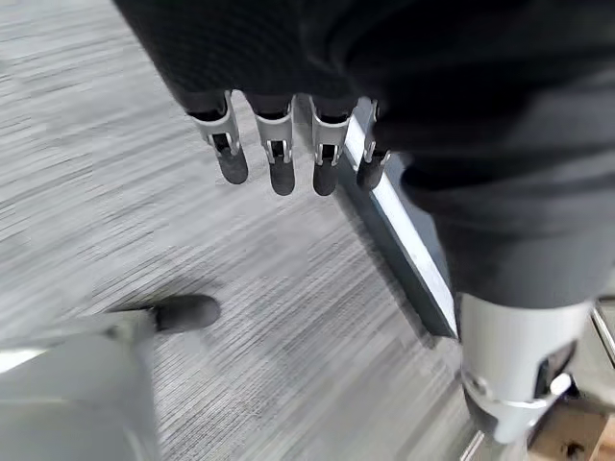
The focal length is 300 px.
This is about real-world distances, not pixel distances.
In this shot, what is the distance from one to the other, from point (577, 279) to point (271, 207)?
22.29 inches

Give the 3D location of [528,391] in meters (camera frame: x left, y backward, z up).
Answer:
(-0.058, -0.082, -0.039)

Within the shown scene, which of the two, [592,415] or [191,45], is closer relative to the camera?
[191,45]

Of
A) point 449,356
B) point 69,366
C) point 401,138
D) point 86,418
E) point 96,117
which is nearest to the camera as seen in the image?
point 401,138

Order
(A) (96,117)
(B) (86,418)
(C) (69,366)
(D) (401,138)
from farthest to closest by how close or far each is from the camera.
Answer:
(A) (96,117) → (C) (69,366) → (B) (86,418) → (D) (401,138)

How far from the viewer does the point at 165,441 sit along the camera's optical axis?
493 mm

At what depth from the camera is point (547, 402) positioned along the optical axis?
0.08 metres

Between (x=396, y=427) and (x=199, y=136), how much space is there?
28.12 inches

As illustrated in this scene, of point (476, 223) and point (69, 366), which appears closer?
point (476, 223)

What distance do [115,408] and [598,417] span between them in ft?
3.53

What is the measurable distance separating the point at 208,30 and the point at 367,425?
0.71 meters

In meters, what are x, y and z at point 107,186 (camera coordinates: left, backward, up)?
(0.340, -0.497, 0.100)

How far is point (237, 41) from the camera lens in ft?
0.20

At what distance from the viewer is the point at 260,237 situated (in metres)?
0.59

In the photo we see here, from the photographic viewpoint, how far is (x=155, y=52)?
0.07m

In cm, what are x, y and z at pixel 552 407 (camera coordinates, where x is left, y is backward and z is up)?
(-66.6, -84.0, -44.9)

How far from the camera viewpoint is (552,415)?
81.9 centimetres

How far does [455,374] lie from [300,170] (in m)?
0.60

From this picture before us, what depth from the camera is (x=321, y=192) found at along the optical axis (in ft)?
0.65

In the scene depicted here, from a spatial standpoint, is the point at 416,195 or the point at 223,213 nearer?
the point at 416,195

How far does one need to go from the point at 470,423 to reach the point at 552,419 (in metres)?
0.28

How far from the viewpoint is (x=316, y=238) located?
0.63 meters

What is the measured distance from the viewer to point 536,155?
0.159 feet
